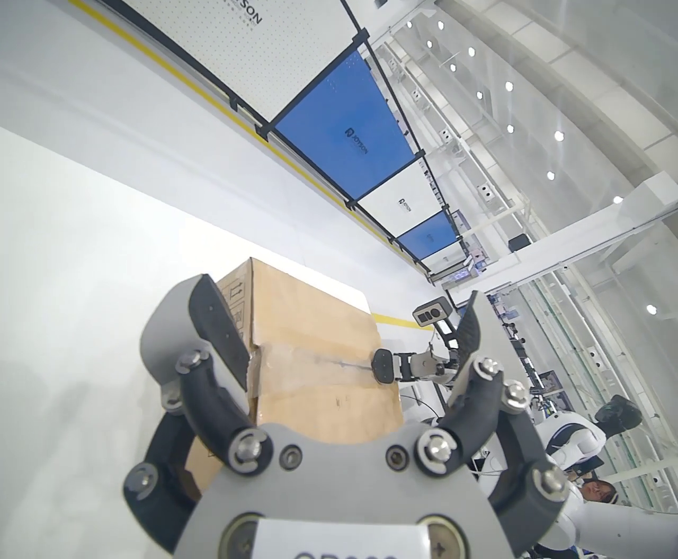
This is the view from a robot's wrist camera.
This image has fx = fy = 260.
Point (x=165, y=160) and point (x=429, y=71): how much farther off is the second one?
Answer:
Approximately 4.70 m.
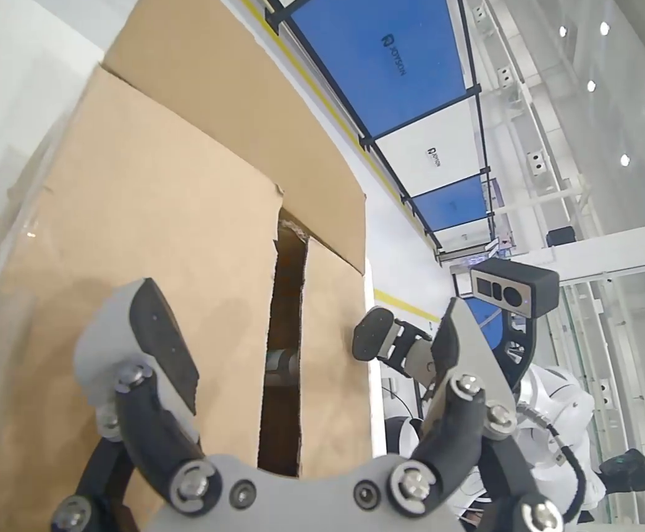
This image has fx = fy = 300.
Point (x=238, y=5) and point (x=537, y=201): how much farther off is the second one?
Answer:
Approximately 3.85 m.
